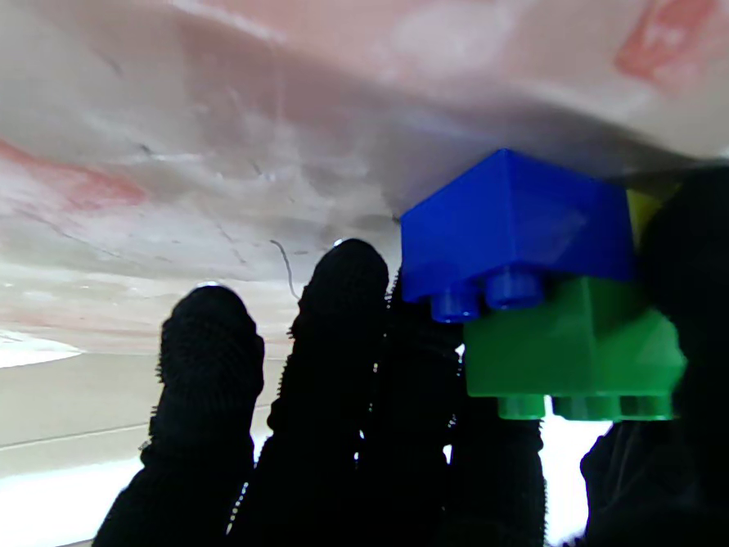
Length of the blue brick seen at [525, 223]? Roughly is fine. My estimate is 4 centimeters.
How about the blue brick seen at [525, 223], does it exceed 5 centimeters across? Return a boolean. false
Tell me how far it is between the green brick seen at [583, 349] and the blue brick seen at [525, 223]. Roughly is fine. Straight line: 2 centimeters.
